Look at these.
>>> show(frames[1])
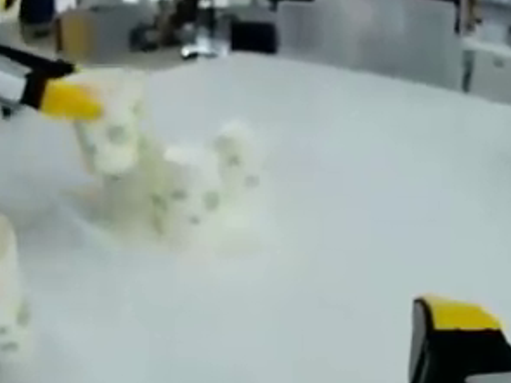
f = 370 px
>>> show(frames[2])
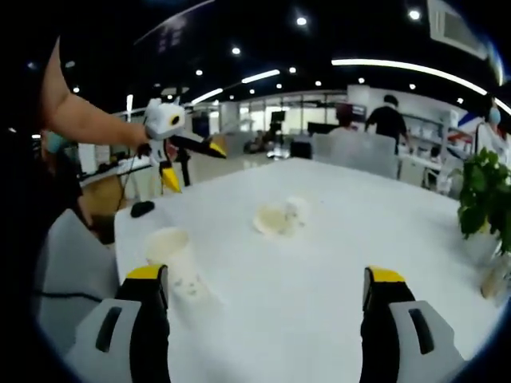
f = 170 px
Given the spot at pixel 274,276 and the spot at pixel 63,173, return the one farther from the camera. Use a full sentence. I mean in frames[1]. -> Of the spot at pixel 274,276 and the spot at pixel 63,173, the one sitting further away is the spot at pixel 63,173.
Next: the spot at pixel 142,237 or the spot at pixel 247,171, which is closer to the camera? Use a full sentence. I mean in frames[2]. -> Of the spot at pixel 142,237 and the spot at pixel 247,171, the camera is closer to the spot at pixel 142,237.
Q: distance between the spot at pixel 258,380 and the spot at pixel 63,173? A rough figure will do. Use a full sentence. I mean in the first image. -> From the spot at pixel 258,380 to the spot at pixel 63,173 it is 14 in.
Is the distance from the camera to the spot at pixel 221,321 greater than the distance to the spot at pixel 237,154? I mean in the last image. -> No.
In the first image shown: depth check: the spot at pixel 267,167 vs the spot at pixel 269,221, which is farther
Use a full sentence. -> Between the spot at pixel 269,221 and the spot at pixel 267,167, the one that lies farther from the camera is the spot at pixel 267,167.
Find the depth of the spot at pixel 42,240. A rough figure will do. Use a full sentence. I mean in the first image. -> Measured from the camera, the spot at pixel 42,240 is 12 in away.
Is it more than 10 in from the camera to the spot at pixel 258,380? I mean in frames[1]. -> No.
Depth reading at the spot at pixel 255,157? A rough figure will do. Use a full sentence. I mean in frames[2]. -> The z-distance from the camera to the spot at pixel 255,157 is 212 in.
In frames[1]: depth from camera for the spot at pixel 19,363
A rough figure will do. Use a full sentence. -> The distance between the lens and the spot at pixel 19,363 is 8 in.
